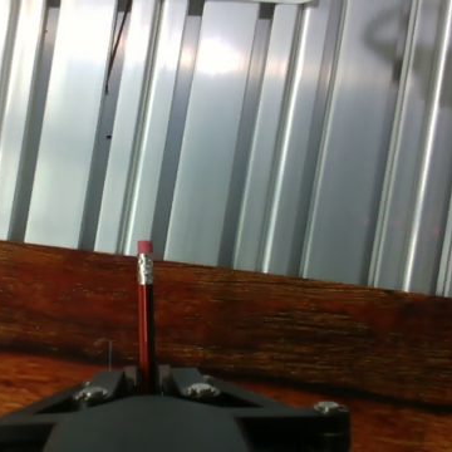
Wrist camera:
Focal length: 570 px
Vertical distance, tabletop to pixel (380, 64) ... 0.0in
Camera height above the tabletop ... 12.5in
